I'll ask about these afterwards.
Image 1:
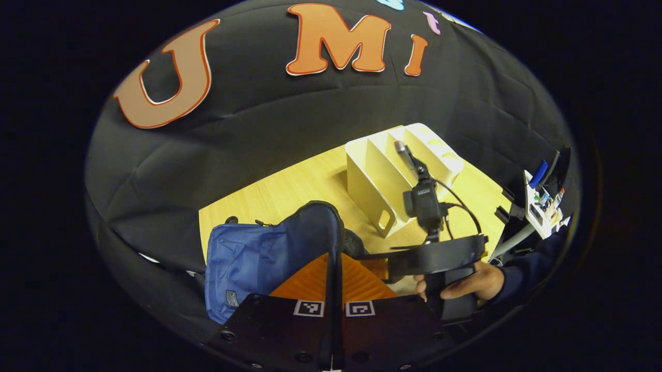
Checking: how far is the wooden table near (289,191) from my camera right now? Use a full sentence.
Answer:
Seen from the camera, the wooden table near (289,191) lies at a depth of 23.6 inches.
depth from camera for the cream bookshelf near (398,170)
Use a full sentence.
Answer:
Relative to the camera, the cream bookshelf near (398,170) sits at a depth of 16.3 inches.
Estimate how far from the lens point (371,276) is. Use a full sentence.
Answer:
Looking through the camera, point (371,276) is about 4.0 inches away.
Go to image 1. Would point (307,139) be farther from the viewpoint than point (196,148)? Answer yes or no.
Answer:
Yes.
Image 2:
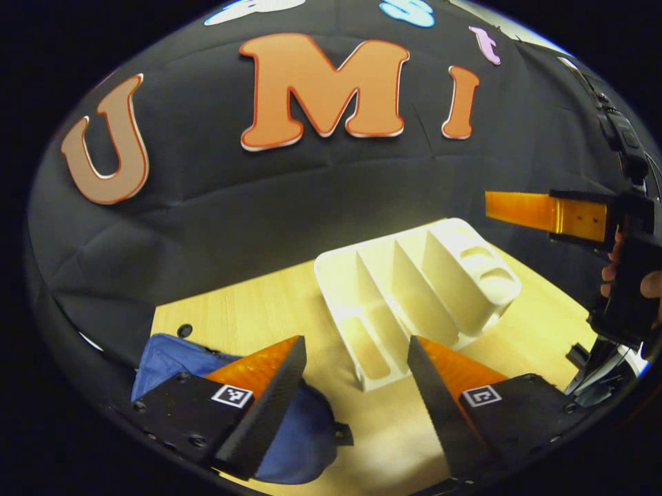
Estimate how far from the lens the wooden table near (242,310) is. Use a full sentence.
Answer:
The depth of the wooden table near (242,310) is 22.2 inches.
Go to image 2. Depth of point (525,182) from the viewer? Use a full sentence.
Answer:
The depth of point (525,182) is 29.1 inches.
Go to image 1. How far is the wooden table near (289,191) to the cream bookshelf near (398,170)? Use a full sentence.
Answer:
The Euclidean distance from the wooden table near (289,191) to the cream bookshelf near (398,170) measures 15.2 inches.
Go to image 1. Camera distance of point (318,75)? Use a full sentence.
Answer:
The scene depth at point (318,75) is 15.1 inches.
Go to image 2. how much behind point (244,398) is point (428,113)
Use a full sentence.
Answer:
From the camera, point (428,113) is more distant than point (244,398) by 14.9 inches.
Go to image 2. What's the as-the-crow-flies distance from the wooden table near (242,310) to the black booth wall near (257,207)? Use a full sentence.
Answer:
The segment joining the wooden table near (242,310) and the black booth wall near (257,207) has a length of 12.7 inches.
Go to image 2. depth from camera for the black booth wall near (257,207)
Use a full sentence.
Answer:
Looking through the camera, the black booth wall near (257,207) is about 19.9 inches away.
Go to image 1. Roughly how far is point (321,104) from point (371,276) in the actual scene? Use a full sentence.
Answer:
Measured point to point, point (321,104) and point (371,276) are 22.2 inches apart.
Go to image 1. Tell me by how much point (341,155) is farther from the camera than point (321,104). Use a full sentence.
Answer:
Point (341,155) is farther from the camera than point (321,104) by 9.0 inches.
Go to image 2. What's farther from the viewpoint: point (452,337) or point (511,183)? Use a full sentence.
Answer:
Checking point (452,337) against point (511,183), the farther from the camera turns out to be point (511,183).
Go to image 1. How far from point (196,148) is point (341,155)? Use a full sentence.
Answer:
distance from point (341,155) to point (196,148) is roughly 22.7 inches
